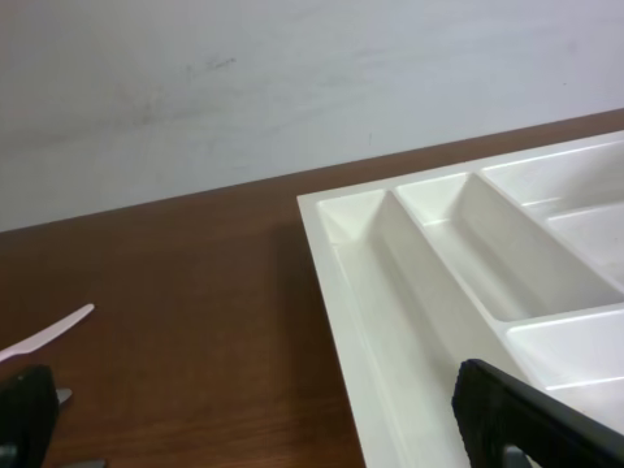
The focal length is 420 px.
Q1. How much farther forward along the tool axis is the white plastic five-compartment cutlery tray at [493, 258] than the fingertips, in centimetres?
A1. 24.9 centimetres

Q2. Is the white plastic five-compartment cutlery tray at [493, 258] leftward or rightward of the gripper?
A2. Right

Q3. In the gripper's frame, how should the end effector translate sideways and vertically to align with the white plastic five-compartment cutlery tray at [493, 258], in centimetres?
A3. Right: 20.4 centimetres, down: 10.6 centimetres

